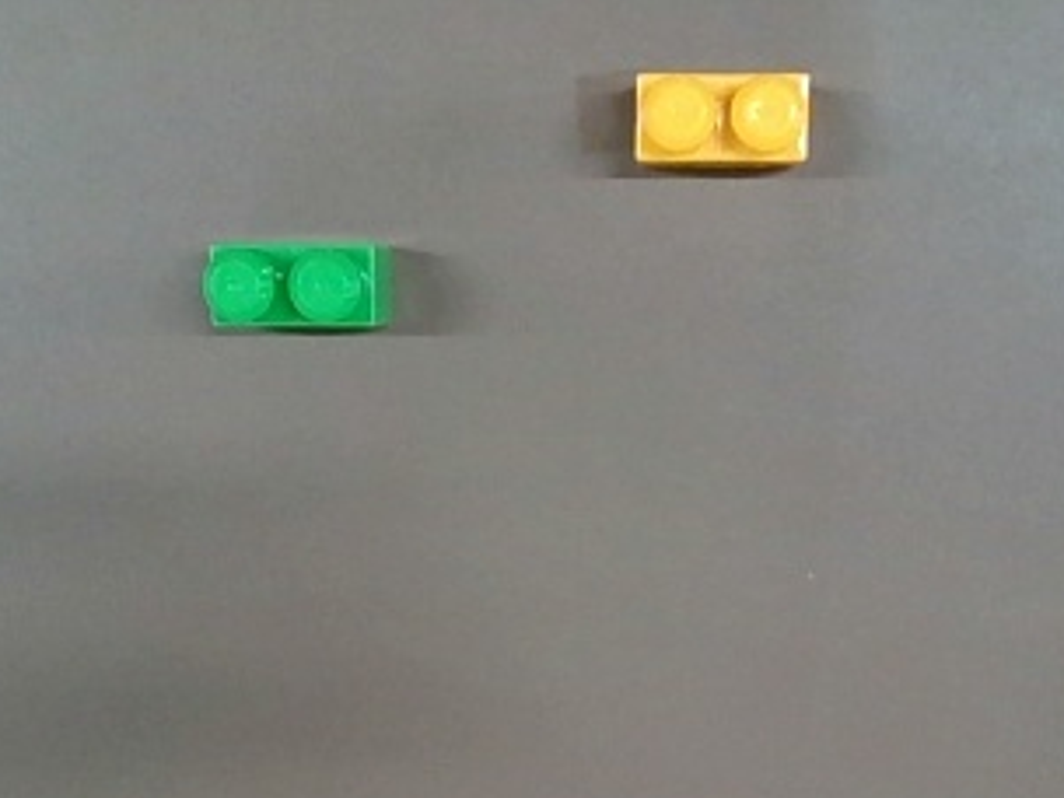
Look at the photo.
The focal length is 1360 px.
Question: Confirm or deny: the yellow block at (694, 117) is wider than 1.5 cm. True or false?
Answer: True.

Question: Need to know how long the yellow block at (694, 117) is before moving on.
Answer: Approximately 6.0 cm.

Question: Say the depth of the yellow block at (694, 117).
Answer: 48.5 cm, roughly.

